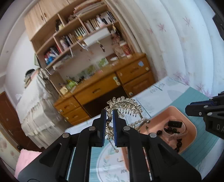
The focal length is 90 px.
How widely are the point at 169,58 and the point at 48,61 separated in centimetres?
139.0

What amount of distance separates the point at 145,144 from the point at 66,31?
127.3cm

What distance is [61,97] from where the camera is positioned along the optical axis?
1.00 meters

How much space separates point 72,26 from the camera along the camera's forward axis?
0.82m

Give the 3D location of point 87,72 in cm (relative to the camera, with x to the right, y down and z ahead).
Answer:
(-35.7, -23.3, 129.0)

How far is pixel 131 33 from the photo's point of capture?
0.79 m

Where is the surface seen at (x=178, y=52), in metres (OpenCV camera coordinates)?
(0.364, -0.192, 0.322)

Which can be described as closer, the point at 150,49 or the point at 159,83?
the point at 159,83

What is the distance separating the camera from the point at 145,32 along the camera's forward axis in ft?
1.70

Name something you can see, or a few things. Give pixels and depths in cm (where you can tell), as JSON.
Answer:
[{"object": "black watch", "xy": [175, 124], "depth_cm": 15.6}, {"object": "pink tray", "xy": [190, 124]}, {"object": "pink cloth", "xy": [26, 161]}, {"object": "pearl necklace", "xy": [138, 122]}, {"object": "silver rhinestone hair comb", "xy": [126, 105]}]

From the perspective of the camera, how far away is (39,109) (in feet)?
2.79

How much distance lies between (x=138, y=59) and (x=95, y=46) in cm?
73.0

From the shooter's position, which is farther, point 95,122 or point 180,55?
point 180,55

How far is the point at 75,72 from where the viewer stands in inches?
50.06

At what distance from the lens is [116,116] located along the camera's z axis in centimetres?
10.3

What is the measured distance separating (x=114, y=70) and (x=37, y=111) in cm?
116.5

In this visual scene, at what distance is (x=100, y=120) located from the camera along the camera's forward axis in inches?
3.65

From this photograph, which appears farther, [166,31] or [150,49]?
[150,49]
